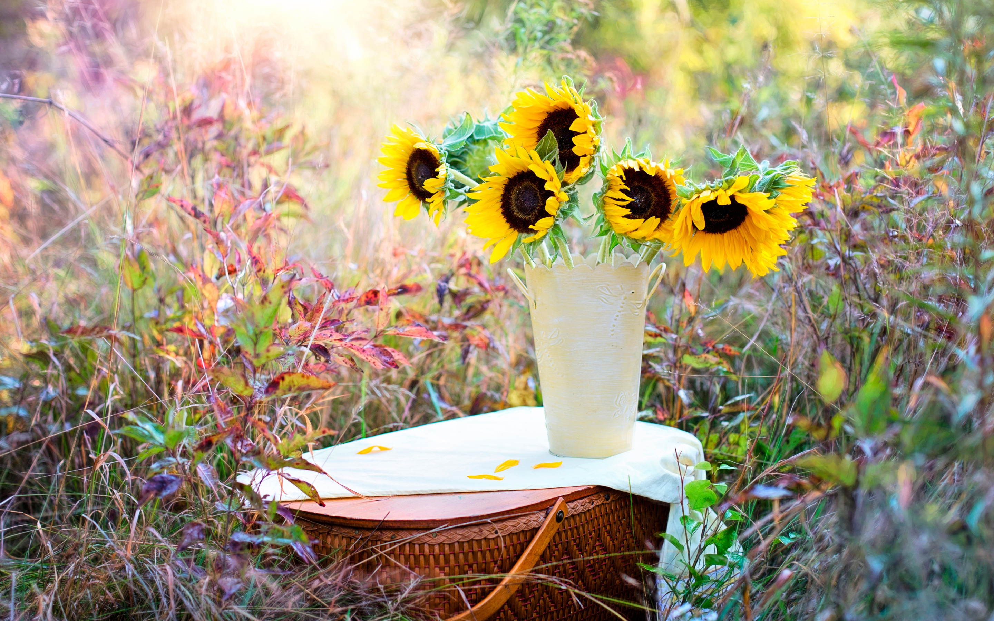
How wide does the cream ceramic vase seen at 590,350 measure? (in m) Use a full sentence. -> The breadth of the cream ceramic vase seen at 590,350 is about 0.131 meters.
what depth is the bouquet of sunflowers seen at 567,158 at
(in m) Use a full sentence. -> From the lens, the bouquet of sunflowers seen at 567,158 is about 0.978 meters away.
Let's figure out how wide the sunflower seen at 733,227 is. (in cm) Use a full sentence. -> Measured across, the sunflower seen at 733,227 comes to 13.7 centimeters.
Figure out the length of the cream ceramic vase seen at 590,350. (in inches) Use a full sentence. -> The actual length of the cream ceramic vase seen at 590,350 is close to 9.7 inches.
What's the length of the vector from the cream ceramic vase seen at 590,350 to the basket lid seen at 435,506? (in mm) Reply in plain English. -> Straight-line distance, the cream ceramic vase seen at 590,350 to the basket lid seen at 435,506: 266 millimeters.
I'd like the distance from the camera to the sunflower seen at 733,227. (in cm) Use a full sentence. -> Seen from the camera, the sunflower seen at 733,227 lies at a depth of 95.3 centimeters.
